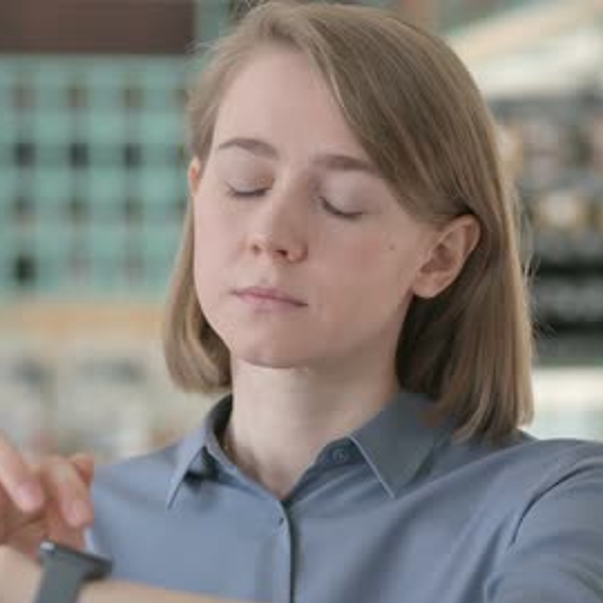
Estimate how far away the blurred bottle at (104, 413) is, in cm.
513.7
